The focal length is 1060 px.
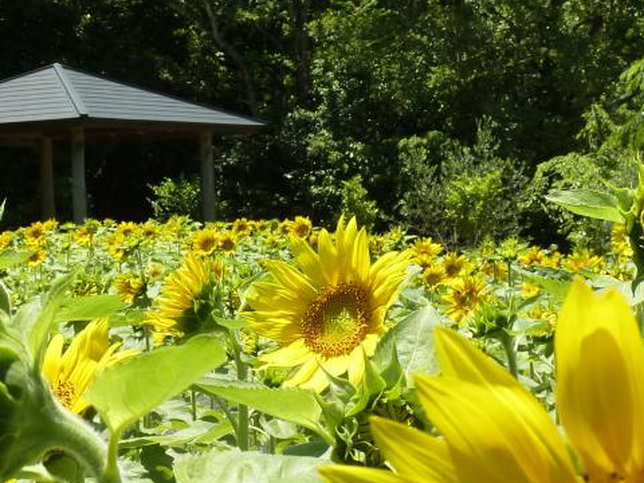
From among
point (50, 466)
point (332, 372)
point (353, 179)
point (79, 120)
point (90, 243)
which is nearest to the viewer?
point (50, 466)

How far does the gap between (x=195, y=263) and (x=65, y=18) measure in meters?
20.0

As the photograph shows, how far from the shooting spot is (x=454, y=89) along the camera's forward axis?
57.8ft

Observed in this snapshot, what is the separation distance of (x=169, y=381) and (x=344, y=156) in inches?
691

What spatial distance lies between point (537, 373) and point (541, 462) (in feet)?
6.06

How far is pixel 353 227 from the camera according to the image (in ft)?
5.56

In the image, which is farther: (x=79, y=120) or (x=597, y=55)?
(x=597, y=55)

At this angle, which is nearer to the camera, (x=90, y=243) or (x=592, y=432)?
(x=592, y=432)

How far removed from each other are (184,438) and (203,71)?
20.5m

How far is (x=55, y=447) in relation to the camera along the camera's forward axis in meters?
0.68

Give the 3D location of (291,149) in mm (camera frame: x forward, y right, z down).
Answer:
(18991, -542, -1642)

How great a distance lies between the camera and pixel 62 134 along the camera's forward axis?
1553 cm

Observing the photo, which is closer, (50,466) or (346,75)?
(50,466)

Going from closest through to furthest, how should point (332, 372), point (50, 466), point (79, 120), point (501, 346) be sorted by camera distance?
point (50, 466) → point (332, 372) → point (501, 346) → point (79, 120)

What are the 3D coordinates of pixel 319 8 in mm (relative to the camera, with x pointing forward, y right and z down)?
(21293, -42, -4648)

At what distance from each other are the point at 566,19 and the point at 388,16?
3073 mm

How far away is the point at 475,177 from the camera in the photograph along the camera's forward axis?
529 inches

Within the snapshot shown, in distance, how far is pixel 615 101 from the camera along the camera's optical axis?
56.6 ft

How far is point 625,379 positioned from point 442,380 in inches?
4.3

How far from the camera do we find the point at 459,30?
17.7 meters

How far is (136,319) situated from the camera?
1343 mm

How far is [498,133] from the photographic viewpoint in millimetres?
17250

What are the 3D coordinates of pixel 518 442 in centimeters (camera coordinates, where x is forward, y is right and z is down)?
(58, 11, 11)
